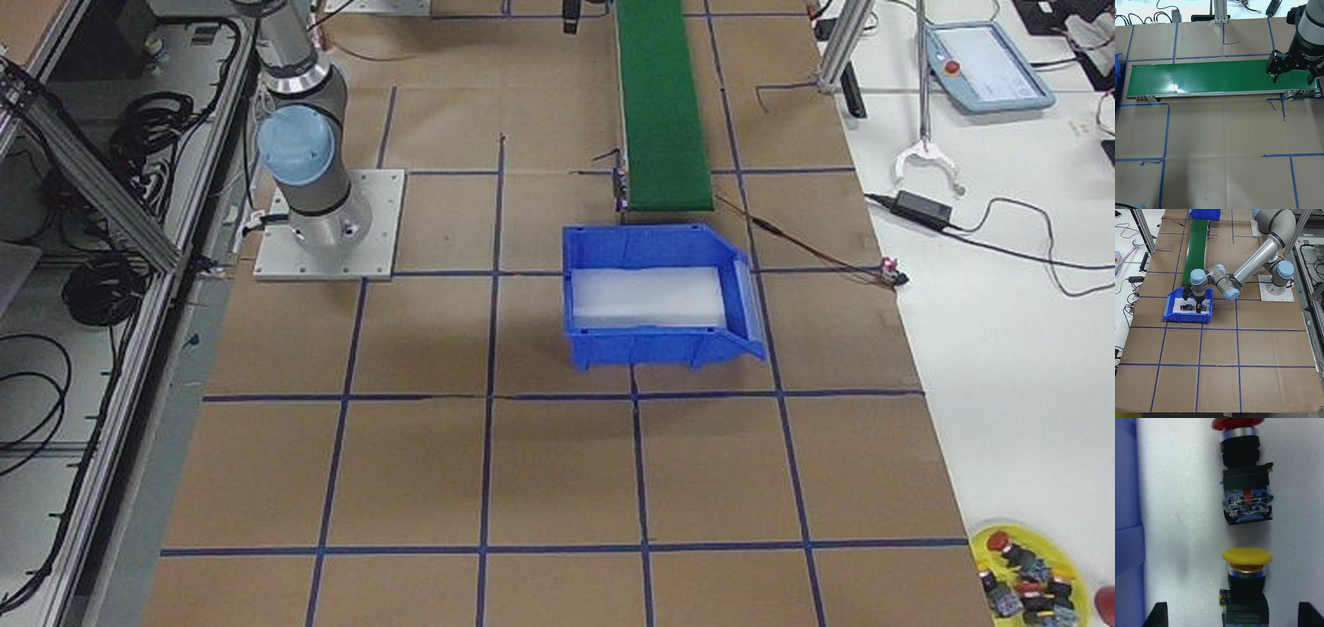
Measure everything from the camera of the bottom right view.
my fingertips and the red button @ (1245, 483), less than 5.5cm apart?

no

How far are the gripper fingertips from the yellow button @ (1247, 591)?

The gap is 1.5cm.

